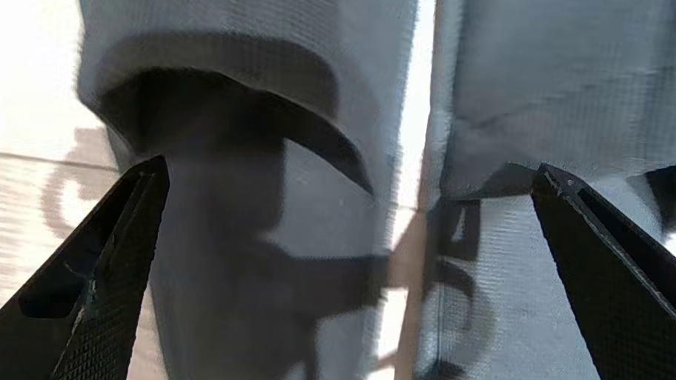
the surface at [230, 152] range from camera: 144mm
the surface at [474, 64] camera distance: 138mm
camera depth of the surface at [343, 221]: 154mm
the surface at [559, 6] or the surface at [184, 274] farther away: the surface at [184, 274]
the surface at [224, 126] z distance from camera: 143mm
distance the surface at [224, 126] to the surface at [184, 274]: 51mm
